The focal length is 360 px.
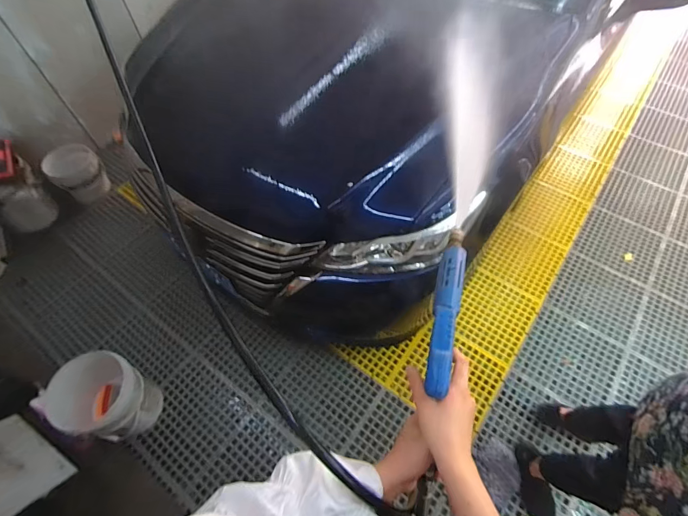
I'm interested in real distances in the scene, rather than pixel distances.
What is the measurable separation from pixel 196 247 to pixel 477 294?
1264mm

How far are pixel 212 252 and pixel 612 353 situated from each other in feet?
5.504

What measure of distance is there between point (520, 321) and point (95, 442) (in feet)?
5.567

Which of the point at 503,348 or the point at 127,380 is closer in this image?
the point at 127,380

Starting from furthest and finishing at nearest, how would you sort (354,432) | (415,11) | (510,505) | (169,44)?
(169,44) > (415,11) > (510,505) > (354,432)

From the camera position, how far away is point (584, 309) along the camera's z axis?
1699 mm

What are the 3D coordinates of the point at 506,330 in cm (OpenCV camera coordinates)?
(73.1, 32.7, 163.9)

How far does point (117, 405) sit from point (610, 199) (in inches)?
99.57

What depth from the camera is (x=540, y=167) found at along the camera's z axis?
2186 millimetres

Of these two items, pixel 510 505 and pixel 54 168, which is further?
pixel 54 168

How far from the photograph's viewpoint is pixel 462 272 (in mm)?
562

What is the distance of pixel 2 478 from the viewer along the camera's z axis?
91.6 cm

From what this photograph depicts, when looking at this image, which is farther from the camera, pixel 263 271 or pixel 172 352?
pixel 172 352

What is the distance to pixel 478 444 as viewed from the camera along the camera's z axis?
1348mm

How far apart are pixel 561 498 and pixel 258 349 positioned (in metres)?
1.238

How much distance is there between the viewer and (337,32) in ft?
7.552

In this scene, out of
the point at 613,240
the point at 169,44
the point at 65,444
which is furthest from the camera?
the point at 613,240

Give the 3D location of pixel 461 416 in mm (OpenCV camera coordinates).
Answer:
(145, 196, 450)

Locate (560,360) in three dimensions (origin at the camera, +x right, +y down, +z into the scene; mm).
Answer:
(921, 438, 1548)

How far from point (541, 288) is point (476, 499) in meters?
1.587

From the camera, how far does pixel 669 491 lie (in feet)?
1.927

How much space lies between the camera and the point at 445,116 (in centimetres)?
109.9

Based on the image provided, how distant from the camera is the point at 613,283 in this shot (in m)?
1.754
